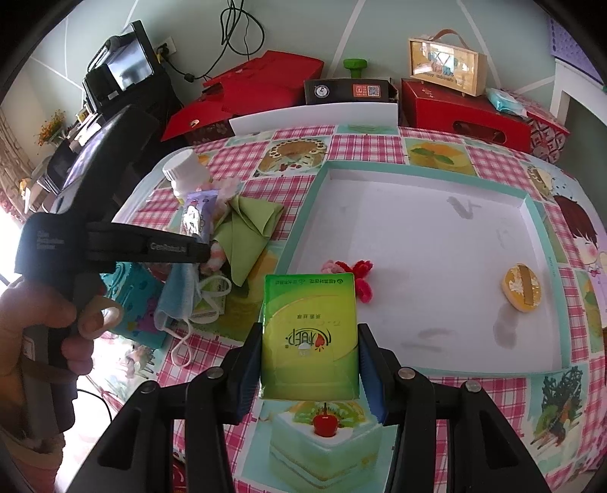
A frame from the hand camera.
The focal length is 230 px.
Q: what is distance of the green tissue pack near (309, 338) to the camera
A: ~10.1 centimeters
Q: Depth of the white tray near (417, 235) from the viewer?
A: ~22.4 centimeters
Q: Let me check the distance from the green tissue pack near (309, 338) to the black box near (349, 91).
A: ~49.0 centimeters
Q: What is the depth value of the black box near (349, 91)?
A: ~37.7 centimeters
Q: In three-dimensional space, how far apart are the white tray near (417, 235) and point (475, 365)?
A: ~14.2 centimeters
Q: depth check: point (292, 206) vs point (253, 95), which is farther
A: Point (253, 95)
Q: What's the depth to point (138, 349)?
A: ~22.2 centimeters
